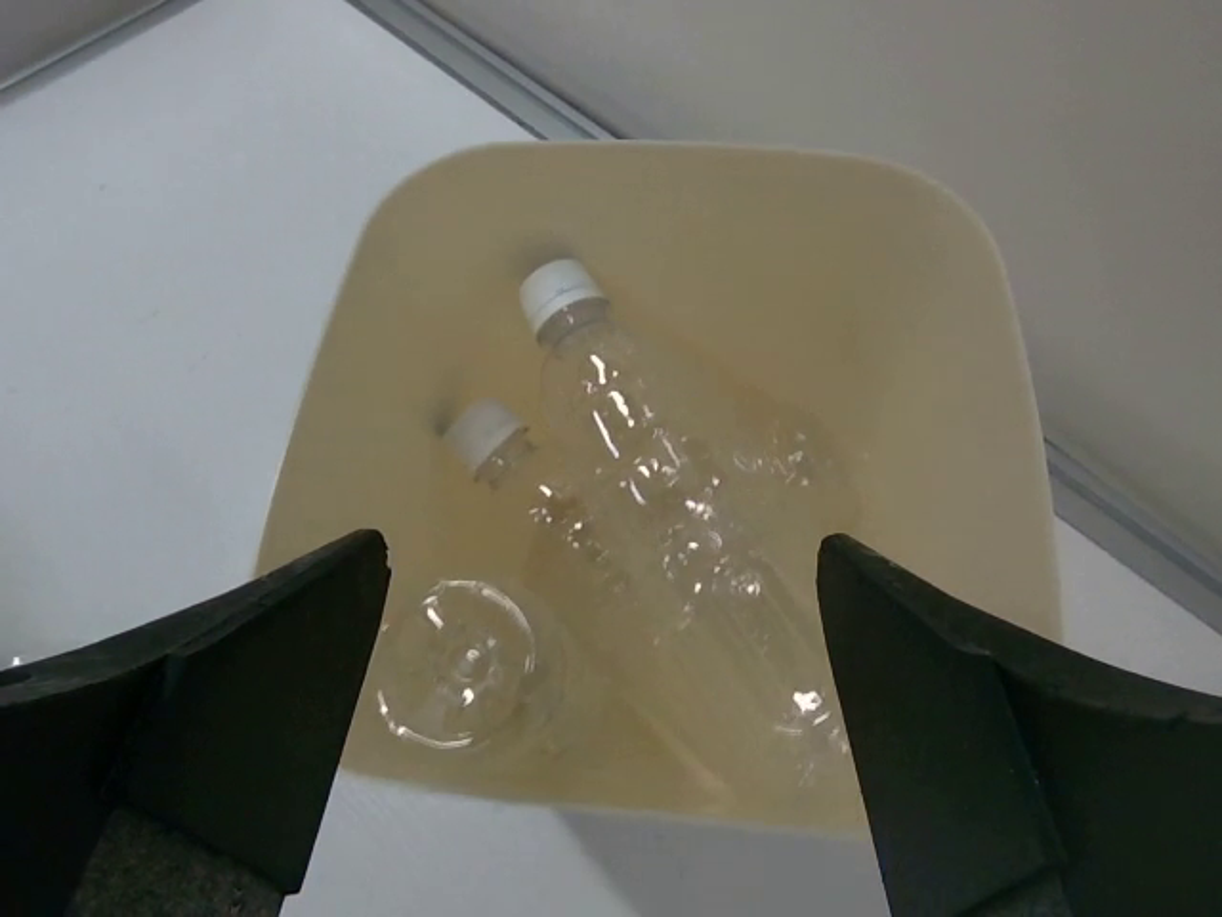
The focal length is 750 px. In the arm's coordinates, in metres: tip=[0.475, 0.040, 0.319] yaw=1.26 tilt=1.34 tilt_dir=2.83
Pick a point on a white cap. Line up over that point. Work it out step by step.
White cap: pixel (558, 285)
Spot straight below the gripper: (627, 732)
Offset right in the picture ≈ -0.023 m
Offset up in the picture ≈ 0.133 m
Picture right, in the arm's axes = (cos(yaw), sin(yaw)) = (cos(1.26), sin(1.26)) = (0.306, 0.952)
Picture up, in the arm's axes = (-sin(yaw), cos(yaw)) = (-0.952, 0.306)
Move = offset right · picture right + offset up · picture up = -0.023 · (0.306, 0.952) + 0.133 · (-0.952, 0.306) = (-0.134, 0.019) m
Target = tip + move = (0.475, 0.040) + (-0.134, 0.019) = (0.341, 0.059) m
Length of the move = √((-0.134)² + 0.019²) = 0.135 m
Lined up already (within 0.02 m)? 0.135 ≥ 0.02, so no
